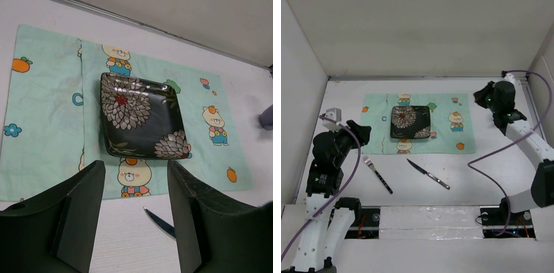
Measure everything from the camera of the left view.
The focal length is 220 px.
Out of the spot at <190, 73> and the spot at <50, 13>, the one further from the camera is the spot at <190, 73>.
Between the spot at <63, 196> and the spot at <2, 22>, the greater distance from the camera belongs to the spot at <2, 22>.
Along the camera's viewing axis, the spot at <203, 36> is 73.3 cm out.
